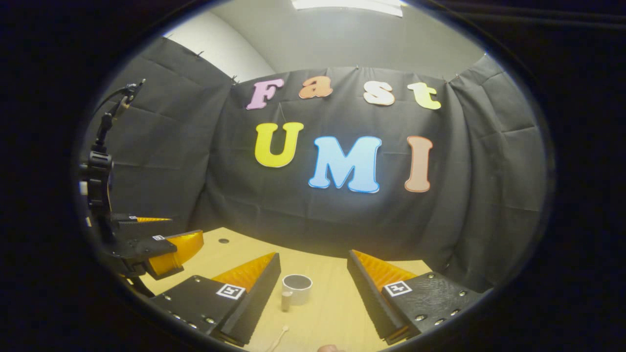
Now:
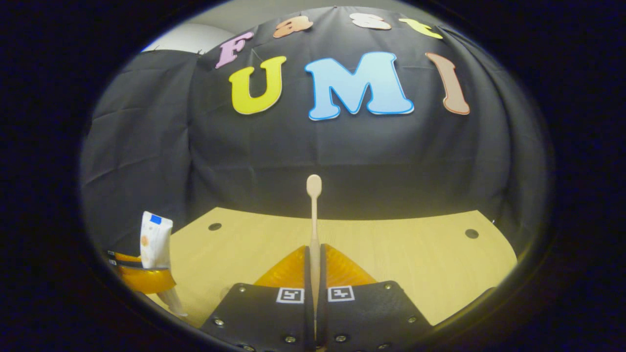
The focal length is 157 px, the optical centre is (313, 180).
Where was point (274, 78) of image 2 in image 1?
[291, 143]
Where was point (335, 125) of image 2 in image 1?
[324, 193]
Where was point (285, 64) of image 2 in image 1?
[302, 131]
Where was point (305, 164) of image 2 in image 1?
[298, 215]
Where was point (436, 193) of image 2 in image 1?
[387, 247]
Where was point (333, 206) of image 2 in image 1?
[312, 245]
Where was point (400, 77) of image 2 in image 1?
[377, 162]
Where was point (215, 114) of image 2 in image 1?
[238, 155]
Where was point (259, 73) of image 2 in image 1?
[280, 133]
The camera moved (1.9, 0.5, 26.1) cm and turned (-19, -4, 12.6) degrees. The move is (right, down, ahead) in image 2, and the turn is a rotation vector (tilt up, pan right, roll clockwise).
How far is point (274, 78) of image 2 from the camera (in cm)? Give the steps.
Match in image 1: (291, 143)
Lens distortion: too large to triangulate
Estimated depth ≈ 55.7 cm
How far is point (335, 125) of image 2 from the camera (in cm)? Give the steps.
Match in image 1: (324, 193)
Lens distortion: too large to triangulate
Estimated depth ≈ 52.5 cm
